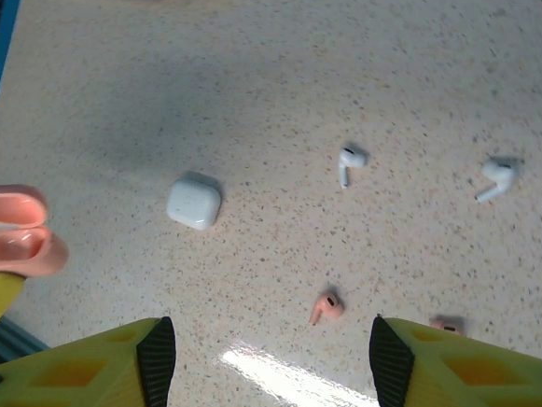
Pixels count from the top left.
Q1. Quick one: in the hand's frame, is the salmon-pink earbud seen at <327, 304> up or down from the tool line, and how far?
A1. Down 13.0 cm.

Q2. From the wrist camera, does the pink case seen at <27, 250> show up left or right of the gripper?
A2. Left.

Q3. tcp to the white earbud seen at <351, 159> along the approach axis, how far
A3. 21.3 cm.

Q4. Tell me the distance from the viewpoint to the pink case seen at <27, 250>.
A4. 17.8 cm.

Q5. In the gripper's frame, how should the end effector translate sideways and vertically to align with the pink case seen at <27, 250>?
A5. Left 12.0 cm and down 2.9 cm.

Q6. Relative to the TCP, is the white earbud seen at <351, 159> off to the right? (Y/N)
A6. Y.

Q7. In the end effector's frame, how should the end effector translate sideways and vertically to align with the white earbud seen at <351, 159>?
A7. Right 6.6 cm and down 2.9 cm.

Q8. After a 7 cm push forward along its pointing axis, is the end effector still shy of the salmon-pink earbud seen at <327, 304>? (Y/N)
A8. Y.

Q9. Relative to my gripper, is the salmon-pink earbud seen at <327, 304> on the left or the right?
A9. Right.

